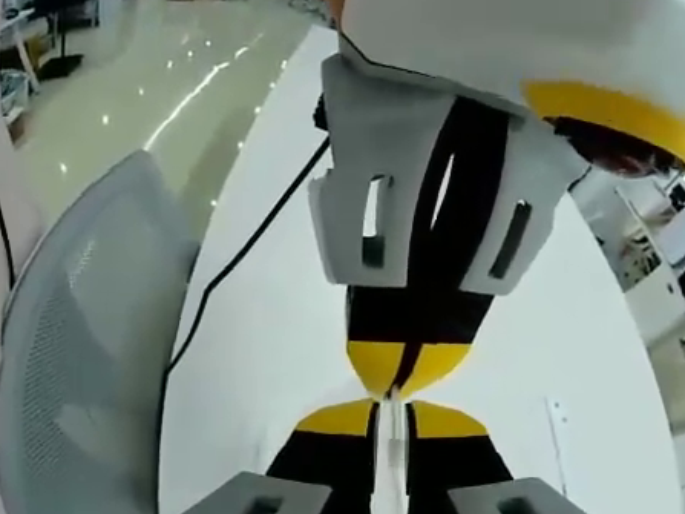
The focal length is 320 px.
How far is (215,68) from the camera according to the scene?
254.3 cm

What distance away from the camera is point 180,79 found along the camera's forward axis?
2.274 metres

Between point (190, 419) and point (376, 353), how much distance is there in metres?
0.292

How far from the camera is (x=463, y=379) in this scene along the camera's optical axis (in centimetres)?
43.1

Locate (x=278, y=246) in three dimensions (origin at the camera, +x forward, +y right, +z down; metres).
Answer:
(0.471, -0.095, -0.015)

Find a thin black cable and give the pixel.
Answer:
(230, 267)

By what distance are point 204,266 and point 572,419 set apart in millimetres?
666

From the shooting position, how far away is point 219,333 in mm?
366

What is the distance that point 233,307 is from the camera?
1.286 ft

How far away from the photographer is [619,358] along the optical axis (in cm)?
58.2

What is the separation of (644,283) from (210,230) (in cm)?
276.5

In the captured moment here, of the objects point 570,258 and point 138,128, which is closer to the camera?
point 570,258

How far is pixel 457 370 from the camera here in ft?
1.438

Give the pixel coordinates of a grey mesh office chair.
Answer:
(81, 358)

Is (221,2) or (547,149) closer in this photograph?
(547,149)

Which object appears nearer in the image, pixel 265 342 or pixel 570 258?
pixel 265 342

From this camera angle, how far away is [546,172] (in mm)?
73

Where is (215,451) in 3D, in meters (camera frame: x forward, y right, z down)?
(0.281, -0.141, 0.204)

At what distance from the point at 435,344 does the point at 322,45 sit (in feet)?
4.533
